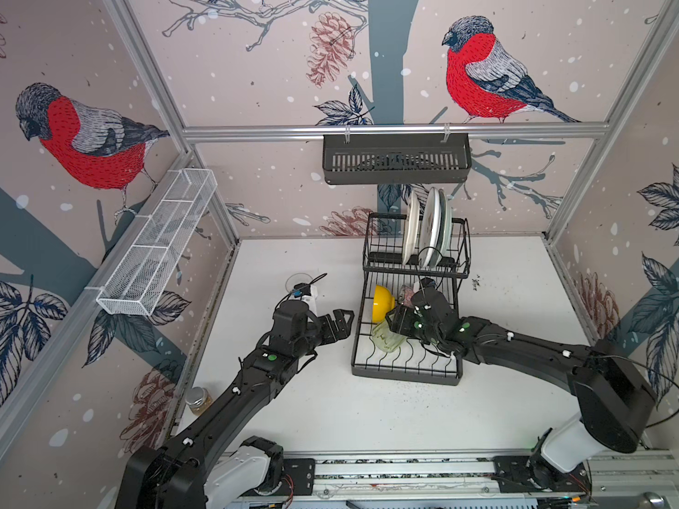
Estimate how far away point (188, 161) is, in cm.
95.2
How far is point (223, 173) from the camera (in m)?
1.07
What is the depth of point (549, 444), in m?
0.62
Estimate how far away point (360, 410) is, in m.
0.85
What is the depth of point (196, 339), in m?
1.03
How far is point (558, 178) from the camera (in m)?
1.09
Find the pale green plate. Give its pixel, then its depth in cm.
(446, 212), 75.4 cm
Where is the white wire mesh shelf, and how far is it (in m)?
(162, 235), 0.811 m
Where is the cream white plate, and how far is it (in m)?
(411, 227), 0.758 m
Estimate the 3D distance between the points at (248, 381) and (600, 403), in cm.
51.5
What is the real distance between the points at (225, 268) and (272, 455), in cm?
76.1
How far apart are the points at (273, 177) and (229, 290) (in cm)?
39.7
